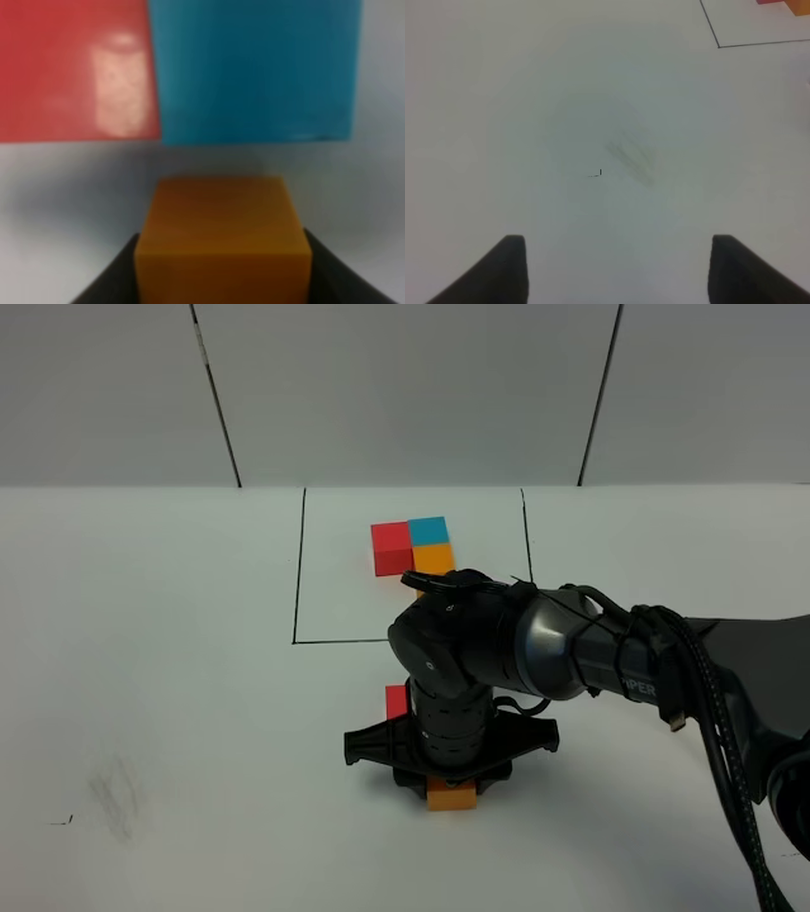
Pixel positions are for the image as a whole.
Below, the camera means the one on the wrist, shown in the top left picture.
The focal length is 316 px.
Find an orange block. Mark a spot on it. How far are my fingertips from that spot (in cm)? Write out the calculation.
Where the fingertips would meet: pixel (215, 247), depth ≈ 11.6 cm
Orange block: pixel (222, 235), depth ≈ 8.5 cm
Ahead = object depth - fingertip depth = 8.5 - 11.6 = -3.1 cm
Right of the fingertips ≈ 0.1 cm
Down from the fingertips ≈ -1.4 cm
Total distance = √(ahead² + right² + down²) = √((-3.1)² + 0.1² + (-1.4)²) = 3.4 cm
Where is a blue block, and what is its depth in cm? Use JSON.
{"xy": [256, 70], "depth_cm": 7.0}
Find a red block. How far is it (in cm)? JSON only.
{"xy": [76, 70], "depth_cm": 7.2}
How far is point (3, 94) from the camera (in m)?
0.074
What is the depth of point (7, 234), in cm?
12.1
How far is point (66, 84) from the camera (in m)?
0.073
